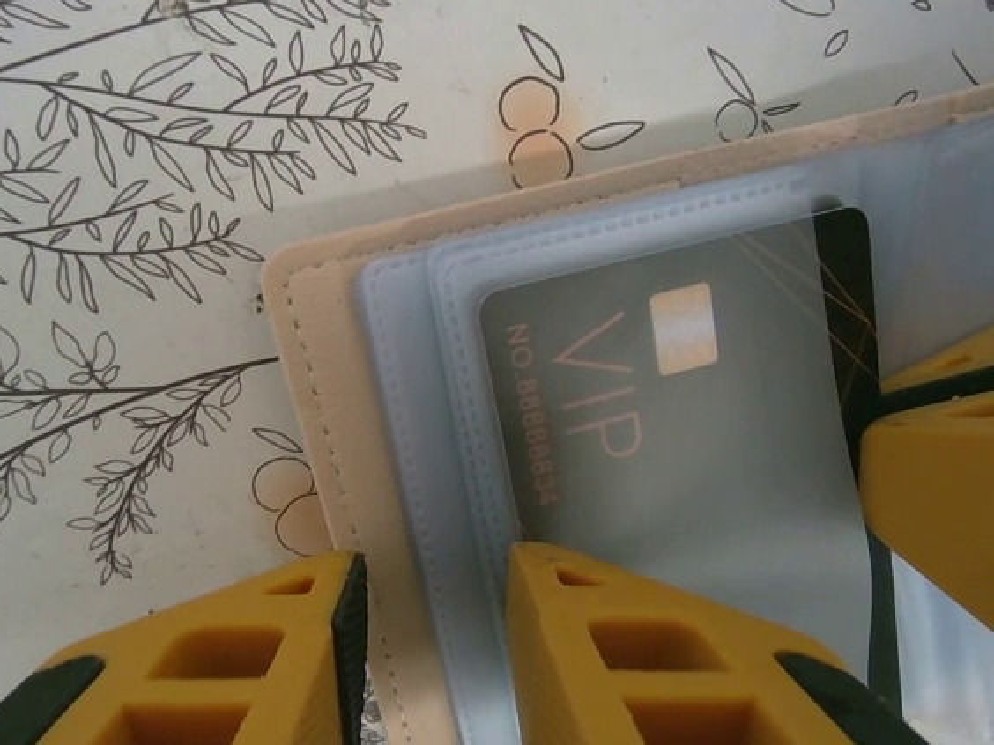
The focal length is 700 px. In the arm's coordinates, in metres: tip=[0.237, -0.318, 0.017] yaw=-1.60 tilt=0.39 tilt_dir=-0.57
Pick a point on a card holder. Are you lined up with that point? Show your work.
Card holder: pixel (323, 391)
Spot straight below the gripper: (429, 564)
Gap right in the image ≈ -0.014 m
Gap up in the image ≈ 0.026 m
Image right, in the arm's axes = (cos(yaw), sin(yaw)) = (cos(-1.60), sin(-1.60)) = (-0.029, -1.000)
Image up, in the arm's axes = (-sin(yaw), cos(yaw)) = (1.000, -0.029)
Move = gap right × image right + gap up × image up = -0.014 × (-0.029, -1.000) + 0.026 × (1.000, -0.029) = (0.026, 0.013) m
Goal = tip + move = (0.237, -0.318) + (0.026, 0.013) = (0.263, -0.305) m
Length of the move = √(0.026² + 0.013²) = 0.029 m
Lined up (within 0.02 m)? 0.029 ≥ 0.02, so no
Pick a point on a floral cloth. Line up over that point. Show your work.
Floral cloth: pixel (78, 252)
Spot straight below the gripper: (429, 564)
Gap right in the image ≈ -0.044 m
Gap up in the image ≈ 0.045 m
Image right, in the arm's axes = (cos(yaw), sin(yaw)) = (cos(-1.60), sin(-1.60)) = (-0.029, -1.000)
Image up, in the arm's axes = (-sin(yaw), cos(yaw)) = (1.000, -0.029)
Move = gap right × image right + gap up × image up = -0.044 × (-0.029, -1.000) + 0.045 × (1.000, -0.029) = (0.046, 0.043) m
Goal = tip + move = (0.237, -0.318) + (0.046, 0.043) = (0.283, -0.275) m
Length of the move = √(0.046² + 0.043²) = 0.063 m
Already lined up (within 0.02 m)? 0.063 ≥ 0.02, so no
